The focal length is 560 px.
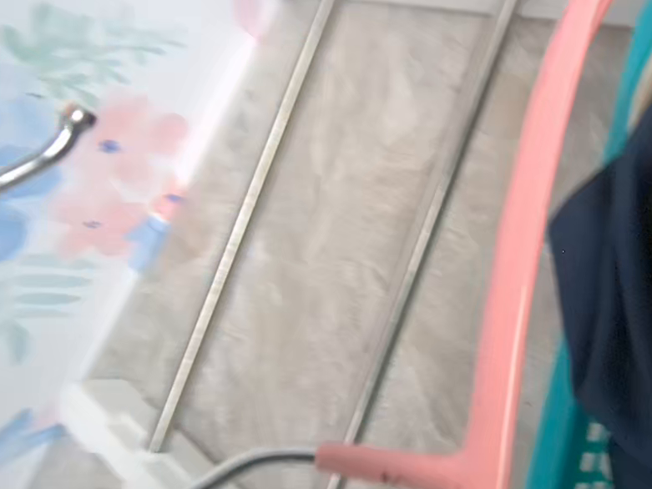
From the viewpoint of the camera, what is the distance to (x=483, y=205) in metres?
0.342

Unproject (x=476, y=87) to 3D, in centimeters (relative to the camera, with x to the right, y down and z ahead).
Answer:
(9.9, -9.7, 35.5)

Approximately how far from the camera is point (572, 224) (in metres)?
0.183

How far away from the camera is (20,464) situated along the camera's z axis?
62.7 centimetres

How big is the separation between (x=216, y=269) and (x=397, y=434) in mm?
218

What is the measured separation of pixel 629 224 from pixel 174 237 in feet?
1.485

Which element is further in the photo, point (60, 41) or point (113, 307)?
point (113, 307)

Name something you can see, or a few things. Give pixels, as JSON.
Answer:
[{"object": "pink hanger", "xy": [526, 210]}]

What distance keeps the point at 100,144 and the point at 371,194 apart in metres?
0.252

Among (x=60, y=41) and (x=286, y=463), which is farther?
(x=60, y=41)

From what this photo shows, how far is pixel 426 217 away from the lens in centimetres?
36.8

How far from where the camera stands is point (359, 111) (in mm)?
436

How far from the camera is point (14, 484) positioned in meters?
0.632

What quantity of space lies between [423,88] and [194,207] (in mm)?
241

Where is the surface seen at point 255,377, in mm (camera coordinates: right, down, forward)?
(-44, 91, 445)

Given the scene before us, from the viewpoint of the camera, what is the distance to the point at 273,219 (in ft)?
1.543

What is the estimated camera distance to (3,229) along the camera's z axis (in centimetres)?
52.9
